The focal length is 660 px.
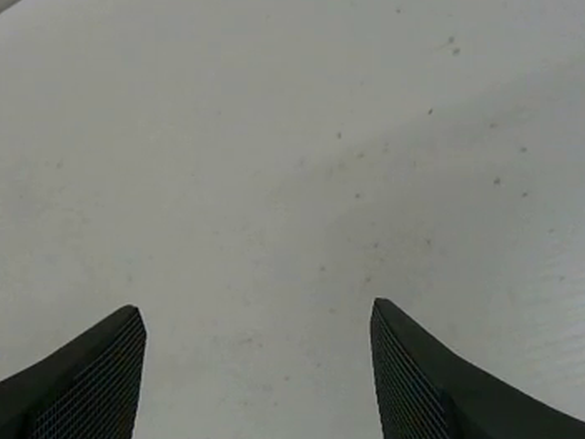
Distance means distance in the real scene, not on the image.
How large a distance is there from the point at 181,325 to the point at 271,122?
0.133 m

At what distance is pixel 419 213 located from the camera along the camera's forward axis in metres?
0.330

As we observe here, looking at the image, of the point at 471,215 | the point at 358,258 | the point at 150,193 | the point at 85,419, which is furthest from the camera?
the point at 150,193

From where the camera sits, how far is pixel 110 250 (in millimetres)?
433

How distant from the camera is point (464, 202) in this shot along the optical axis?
0.320m

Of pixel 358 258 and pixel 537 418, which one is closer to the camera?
pixel 537 418

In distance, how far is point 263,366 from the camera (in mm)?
347

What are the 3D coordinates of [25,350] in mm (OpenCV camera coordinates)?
(-184, 90, 444)

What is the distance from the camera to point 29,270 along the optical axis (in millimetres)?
469

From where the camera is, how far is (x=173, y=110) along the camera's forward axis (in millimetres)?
445

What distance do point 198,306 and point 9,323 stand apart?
17.1cm

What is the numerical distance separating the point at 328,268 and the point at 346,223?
0.085ft

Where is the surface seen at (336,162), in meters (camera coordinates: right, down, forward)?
(0.024, -0.032, 0.365)

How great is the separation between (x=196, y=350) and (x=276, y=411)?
0.210ft

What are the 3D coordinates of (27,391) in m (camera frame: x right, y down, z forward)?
(-0.039, 0.025, 0.093)

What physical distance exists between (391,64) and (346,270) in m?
0.119

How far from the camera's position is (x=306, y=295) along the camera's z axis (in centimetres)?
34.7

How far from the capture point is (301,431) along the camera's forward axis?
32.4cm

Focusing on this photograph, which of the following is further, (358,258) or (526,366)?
(358,258)

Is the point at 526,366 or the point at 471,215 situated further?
the point at 471,215

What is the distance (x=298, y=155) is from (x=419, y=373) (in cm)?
28.6

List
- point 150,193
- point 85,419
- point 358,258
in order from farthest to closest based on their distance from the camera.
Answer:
point 150,193 → point 358,258 → point 85,419

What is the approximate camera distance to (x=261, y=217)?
37.8 cm
